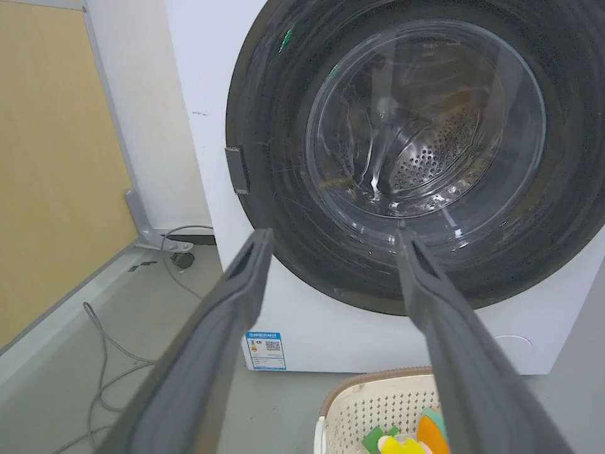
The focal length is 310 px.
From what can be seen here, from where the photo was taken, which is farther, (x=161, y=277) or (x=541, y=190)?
(x=161, y=277)

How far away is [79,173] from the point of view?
0.911 meters

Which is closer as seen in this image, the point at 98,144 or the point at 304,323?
the point at 304,323

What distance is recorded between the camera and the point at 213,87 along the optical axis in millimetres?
396

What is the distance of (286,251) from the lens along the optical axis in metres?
0.462

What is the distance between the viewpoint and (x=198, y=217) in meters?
1.163

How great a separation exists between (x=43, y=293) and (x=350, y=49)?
3.090 ft

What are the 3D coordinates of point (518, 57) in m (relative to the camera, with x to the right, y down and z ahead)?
(0.251, -0.198, 0.319)

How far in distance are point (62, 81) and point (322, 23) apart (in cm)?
84.4

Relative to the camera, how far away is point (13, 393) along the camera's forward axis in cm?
72.5

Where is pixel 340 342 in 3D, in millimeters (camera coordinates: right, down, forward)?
(72, 220, 584)

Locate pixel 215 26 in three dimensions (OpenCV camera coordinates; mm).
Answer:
(-102, -236, 363)

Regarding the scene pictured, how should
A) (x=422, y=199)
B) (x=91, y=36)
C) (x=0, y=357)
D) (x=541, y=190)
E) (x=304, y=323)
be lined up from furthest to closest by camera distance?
(x=91, y=36) > (x=0, y=357) > (x=304, y=323) > (x=422, y=199) > (x=541, y=190)

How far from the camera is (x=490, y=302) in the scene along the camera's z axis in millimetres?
427

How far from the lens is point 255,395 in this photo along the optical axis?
25.64 inches

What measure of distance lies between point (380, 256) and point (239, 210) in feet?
0.738

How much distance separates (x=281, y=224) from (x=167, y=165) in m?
0.788

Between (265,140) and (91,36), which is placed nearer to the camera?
(265,140)

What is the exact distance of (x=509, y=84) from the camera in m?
0.349

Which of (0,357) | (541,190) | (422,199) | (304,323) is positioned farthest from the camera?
(0,357)

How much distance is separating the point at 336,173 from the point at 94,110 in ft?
2.795

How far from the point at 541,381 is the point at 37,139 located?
4.187 ft

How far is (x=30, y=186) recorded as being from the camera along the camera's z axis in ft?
2.587
